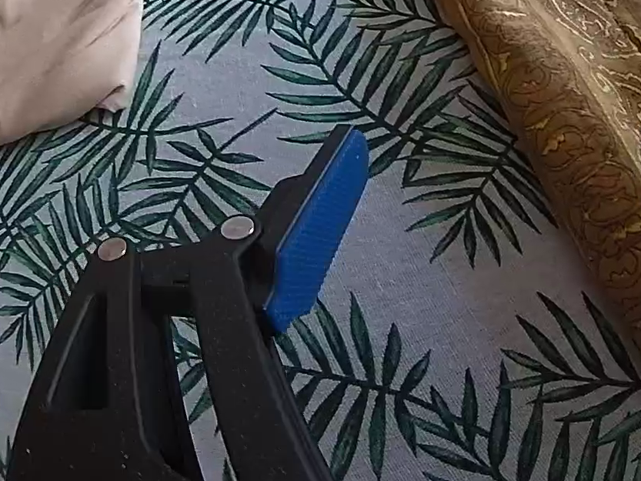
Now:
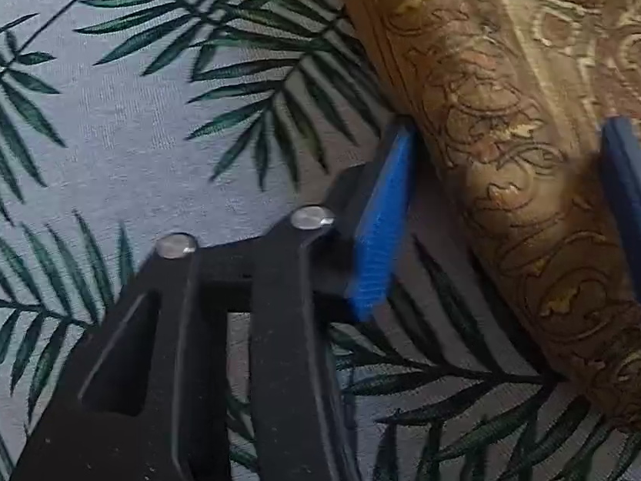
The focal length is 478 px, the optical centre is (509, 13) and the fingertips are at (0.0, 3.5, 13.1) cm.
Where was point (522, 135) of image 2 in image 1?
[635, 231]
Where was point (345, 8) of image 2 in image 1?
[516, 135]
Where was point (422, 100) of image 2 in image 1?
[569, 215]
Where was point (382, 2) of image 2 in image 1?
[533, 145]
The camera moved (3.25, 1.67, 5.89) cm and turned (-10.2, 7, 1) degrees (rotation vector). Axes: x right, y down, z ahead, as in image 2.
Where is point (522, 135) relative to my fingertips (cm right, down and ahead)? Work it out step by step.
In image 1: (635, 231)
Lens distortion: too large to triangulate
Depth by eye ≈ 11.0 cm
Right of the camera = (x - centre x) * depth / focal length = (522 - 509) * 11.0 / 478 = 0.3 cm
Down from the camera = (y - centre y) * depth / focal length = (135 - 13) * 11.0 / 478 = 2.8 cm
From the fingertips = (right, down, depth) - fingertips = (0.3, 2.8, 11.0) - (0.0, 3.5, 13.1) = (0.3, -0.7, -2.1) cm
Would the fingertips close on that exact spot? maybe
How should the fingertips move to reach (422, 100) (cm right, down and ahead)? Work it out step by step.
In image 1: (569, 215)
Lens distortion: too large to triangulate
Depth by eye ≈ 11.8 cm
Right of the camera = (x - centre x) * depth / focal length = (422 - 509) * 11.8 / 478 = -2.1 cm
Down from the camera = (y - centre y) * depth / focal length = (100 - 13) * 11.8 / 478 = 2.1 cm
From the fingertips = (right, down, depth) - fingertips = (-2.1, 2.1, 11.8) - (0.0, 3.5, 13.1) = (-2.1, -1.4, -1.3) cm
Would the fingertips close on that exact spot? maybe
